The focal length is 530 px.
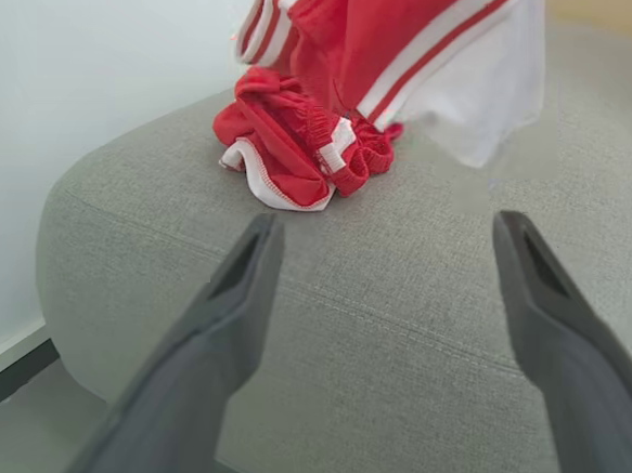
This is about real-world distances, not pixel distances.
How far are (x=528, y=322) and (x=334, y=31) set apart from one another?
168mm

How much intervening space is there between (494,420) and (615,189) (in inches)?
11.71

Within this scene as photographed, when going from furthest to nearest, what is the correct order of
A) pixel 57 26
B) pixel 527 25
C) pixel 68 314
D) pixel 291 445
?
pixel 57 26, pixel 68 314, pixel 291 445, pixel 527 25

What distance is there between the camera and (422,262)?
0.396m

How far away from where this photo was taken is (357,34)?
0.661 feet

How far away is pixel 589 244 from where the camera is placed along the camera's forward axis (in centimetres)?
41.9

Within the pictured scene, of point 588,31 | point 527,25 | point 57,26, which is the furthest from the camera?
point 588,31

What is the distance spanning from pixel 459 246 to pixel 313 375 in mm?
149

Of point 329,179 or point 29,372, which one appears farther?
point 29,372

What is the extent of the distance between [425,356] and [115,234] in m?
0.281

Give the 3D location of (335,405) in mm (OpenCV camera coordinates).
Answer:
(16, 126, 397)

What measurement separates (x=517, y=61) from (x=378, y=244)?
0.230 m

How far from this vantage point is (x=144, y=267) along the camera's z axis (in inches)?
18.02

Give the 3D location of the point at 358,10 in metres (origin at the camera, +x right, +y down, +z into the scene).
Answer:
(0.017, -0.089, 0.199)

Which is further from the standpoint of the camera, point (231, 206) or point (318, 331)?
point (231, 206)

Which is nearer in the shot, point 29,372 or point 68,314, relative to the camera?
point 68,314

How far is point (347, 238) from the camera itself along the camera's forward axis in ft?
1.367

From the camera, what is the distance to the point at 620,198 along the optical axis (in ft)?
1.626

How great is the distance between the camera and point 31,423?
66.2 cm

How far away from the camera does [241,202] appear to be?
45.5 cm

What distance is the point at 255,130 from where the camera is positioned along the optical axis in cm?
44.7

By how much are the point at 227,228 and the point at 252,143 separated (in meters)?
0.073

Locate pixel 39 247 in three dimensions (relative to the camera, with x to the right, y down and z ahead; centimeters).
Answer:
(-25.8, 0.9, 52.6)
